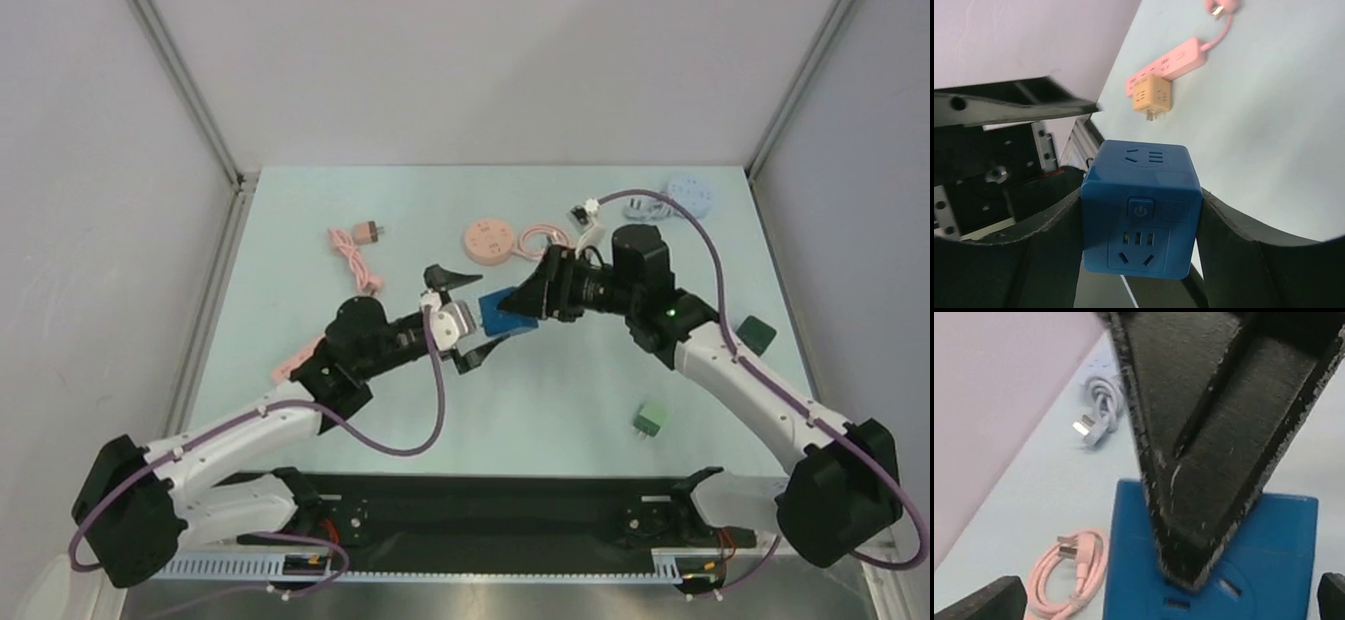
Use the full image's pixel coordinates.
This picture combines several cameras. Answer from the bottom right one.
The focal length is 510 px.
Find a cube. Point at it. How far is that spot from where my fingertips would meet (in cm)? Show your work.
Where the fingertips would meet: pixel (1169, 589), depth ≈ 14.9 cm
Cube: pixel (1210, 604), depth ≈ 14.4 cm
Forward = object depth - fingertip depth = 14.4 - 14.9 = -0.5 cm
Right of the fingertips ≈ 1.2 cm
Down from the fingertips ≈ 0.4 cm
Straight-line distance = sqrt(forward^2 + right^2 + down^2) = sqrt((-0.5)^2 + 1.2^2 + 0.4^2) = 1.4 cm
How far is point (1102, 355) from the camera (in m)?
0.752
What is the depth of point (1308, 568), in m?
0.142
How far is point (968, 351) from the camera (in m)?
0.658
